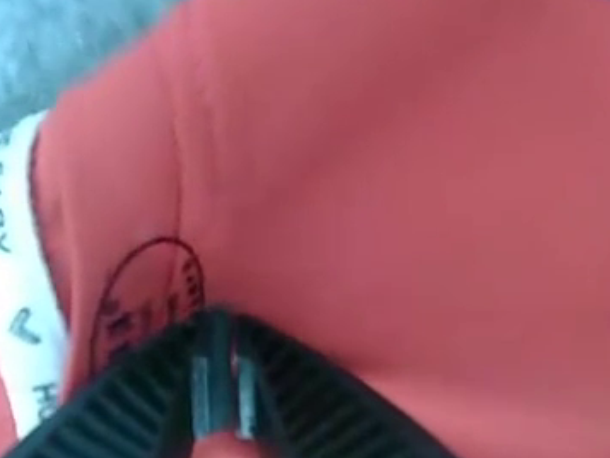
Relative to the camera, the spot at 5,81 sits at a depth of twelve centimetres.
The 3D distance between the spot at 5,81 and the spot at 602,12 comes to nine centimetres.
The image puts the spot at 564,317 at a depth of twelve centimetres.
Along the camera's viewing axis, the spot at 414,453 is ten centimetres out.
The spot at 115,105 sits eleven centimetres from the camera.
